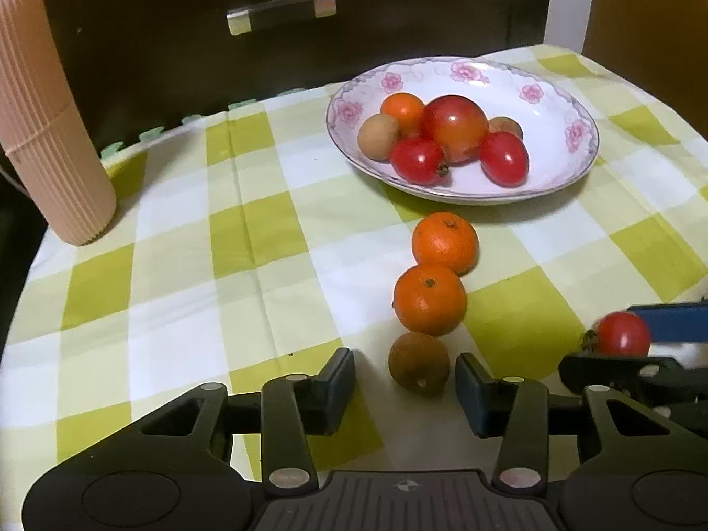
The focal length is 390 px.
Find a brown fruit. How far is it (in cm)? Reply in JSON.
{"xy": [420, 362], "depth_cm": 15.2}
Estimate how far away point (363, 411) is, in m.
0.157
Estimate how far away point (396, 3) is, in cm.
29.5
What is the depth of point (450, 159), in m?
0.236
